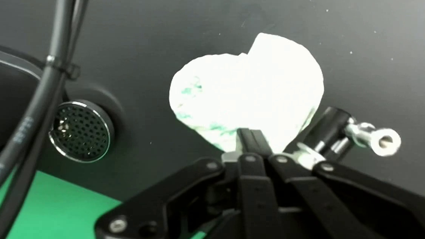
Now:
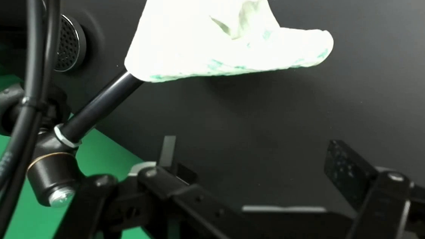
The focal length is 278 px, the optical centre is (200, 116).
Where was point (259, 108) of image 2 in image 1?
hidden
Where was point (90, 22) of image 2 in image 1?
[111, 101]
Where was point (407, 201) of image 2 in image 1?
on the gripper
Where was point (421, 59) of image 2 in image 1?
out of view
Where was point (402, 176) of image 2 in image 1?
on the gripper
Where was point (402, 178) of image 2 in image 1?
on the gripper
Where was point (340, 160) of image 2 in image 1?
on the gripper
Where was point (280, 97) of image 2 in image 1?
hidden
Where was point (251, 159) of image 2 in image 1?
hidden
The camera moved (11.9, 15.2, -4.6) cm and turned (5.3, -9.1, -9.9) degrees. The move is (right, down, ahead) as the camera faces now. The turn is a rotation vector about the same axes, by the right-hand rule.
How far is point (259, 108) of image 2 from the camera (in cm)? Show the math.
Match in image 1: hidden, so can't triangulate
Estimated depth ≈ 39.2 cm
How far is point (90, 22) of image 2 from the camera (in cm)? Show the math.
Match in image 1: (111, 101)
Lens distortion: small
With the camera's turn undone = (111, 101) rotated by (-5.3, 9.1, 9.9) degrees = (159, 116)
Disparity in y = 116 − 22 = 94 px
Pixels from centre = 116 − 116 = 0 px
Depth = (focal length × move down − pixels from centre × move ahead) ÷ disparity = (278 × 15.2 − 0 × (-4.6)) ÷ 94 = (4225.6 − 0) ÷ 94 = 4225.6 ÷ 94 = 45.0 cm
